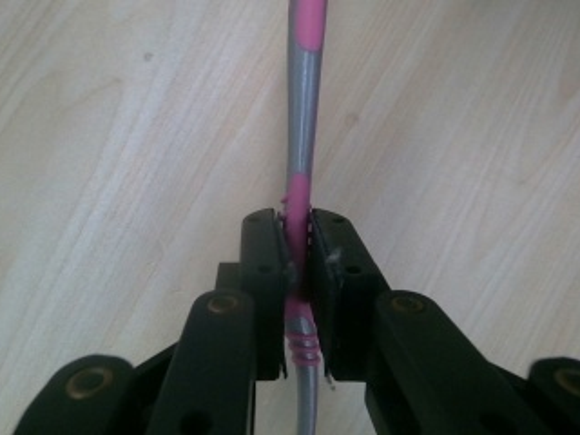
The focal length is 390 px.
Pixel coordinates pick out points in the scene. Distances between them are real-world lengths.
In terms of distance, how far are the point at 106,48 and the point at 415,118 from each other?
0.13m

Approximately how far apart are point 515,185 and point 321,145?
91 millimetres

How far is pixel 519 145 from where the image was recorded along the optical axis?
18.5 cm

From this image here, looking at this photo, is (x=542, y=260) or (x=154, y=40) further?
(x=542, y=260)

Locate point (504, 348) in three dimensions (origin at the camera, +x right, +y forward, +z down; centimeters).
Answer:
(9.6, 18.5, 5.9)

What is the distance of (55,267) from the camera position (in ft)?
0.47

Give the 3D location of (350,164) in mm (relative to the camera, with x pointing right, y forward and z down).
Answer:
(25, 168, -22)

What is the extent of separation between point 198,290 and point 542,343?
0.519 ft

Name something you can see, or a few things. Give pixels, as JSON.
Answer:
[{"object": "toothbrush", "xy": [305, 100]}]

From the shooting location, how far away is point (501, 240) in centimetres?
18.4

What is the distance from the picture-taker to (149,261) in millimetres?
151

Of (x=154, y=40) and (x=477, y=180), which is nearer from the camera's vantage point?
(x=154, y=40)

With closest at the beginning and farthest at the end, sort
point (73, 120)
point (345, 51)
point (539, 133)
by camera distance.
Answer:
point (73, 120) → point (345, 51) → point (539, 133)

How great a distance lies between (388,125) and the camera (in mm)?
171

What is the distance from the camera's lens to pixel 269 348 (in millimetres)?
75

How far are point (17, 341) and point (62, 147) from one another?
0.08 m

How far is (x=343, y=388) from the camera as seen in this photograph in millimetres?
169

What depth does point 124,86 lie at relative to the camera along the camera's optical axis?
0.15 meters
